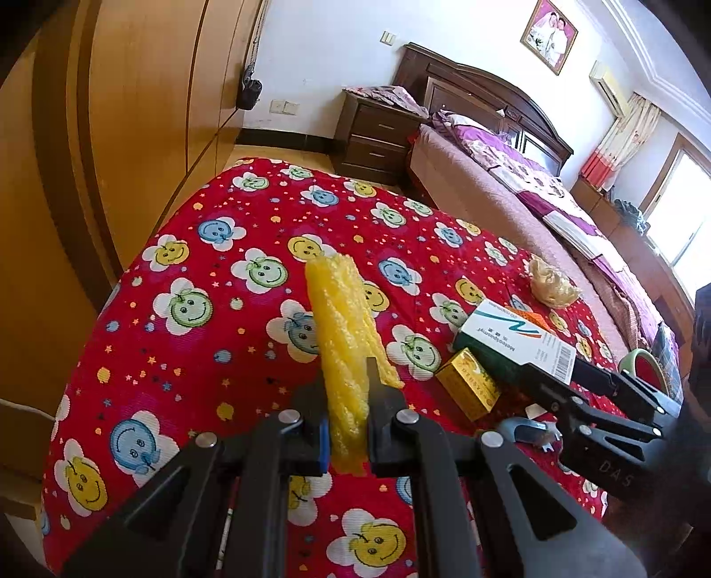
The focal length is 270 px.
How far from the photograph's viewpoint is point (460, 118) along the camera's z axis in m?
1.307

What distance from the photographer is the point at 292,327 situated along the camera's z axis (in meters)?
0.158

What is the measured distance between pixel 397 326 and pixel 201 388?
129mm

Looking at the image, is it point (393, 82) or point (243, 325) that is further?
point (393, 82)

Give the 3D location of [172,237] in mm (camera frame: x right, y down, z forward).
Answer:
(-138, -44, 173)

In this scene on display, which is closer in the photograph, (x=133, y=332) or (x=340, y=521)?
(x=340, y=521)

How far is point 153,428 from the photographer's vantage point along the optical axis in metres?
0.094

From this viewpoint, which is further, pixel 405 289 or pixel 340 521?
pixel 405 289

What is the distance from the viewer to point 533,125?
1686 mm

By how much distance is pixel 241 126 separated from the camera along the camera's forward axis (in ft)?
4.683

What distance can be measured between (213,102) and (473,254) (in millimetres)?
886

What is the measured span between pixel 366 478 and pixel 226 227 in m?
0.198

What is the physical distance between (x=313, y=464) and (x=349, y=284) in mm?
72

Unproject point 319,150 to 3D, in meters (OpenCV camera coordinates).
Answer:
(-0.228, -0.998, 1.711)

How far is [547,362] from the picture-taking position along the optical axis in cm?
13.9

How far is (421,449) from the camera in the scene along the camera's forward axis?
6.0 cm

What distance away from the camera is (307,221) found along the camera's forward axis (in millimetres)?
231
